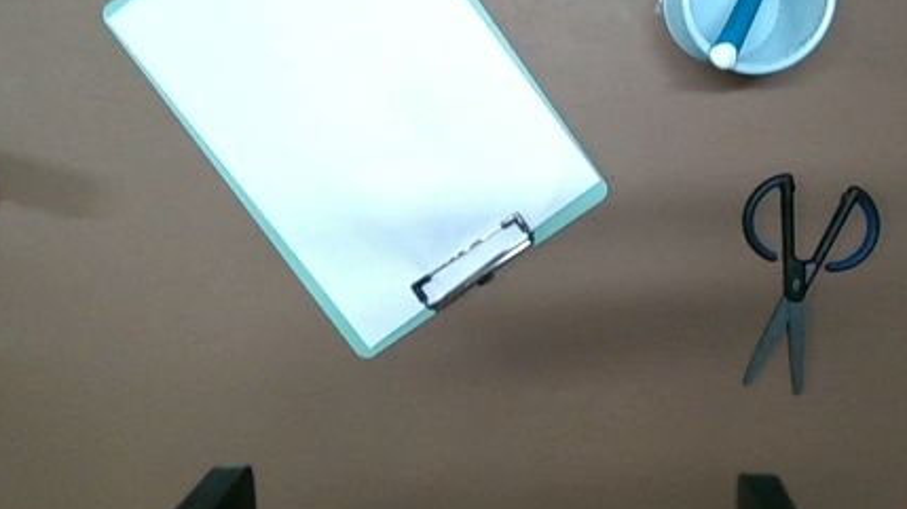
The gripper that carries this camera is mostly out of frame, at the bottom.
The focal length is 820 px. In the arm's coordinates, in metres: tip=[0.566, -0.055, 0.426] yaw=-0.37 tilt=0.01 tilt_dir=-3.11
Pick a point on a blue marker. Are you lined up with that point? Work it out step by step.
Blue marker: pixel (732, 34)
Going straight down, the gripper lands at: (542, 208)
Gap right in the image ~ 0.113 m
Gap up in the image ~ 0.113 m
Image right, in the arm's axes = (cos(yaw), sin(yaw)) = (cos(-0.37), sin(-0.37)) = (0.932, -0.362)
Image up, in the arm's axes = (-sin(yaw), cos(yaw)) = (0.362, 0.932)
Move = gap right * image right + gap up * image up = 0.113 * (0.932, -0.362) + 0.113 * (0.362, 0.932) = (0.146, 0.064) m
Goal = tip + move = (0.566, -0.055) + (0.146, 0.064) = (0.712, 0.009) m
Distance to move = sqrt(0.146**2 + 0.064**2) = 0.159 m
Lined up (within 0.02 m)? 0.159 >= 0.02, so no
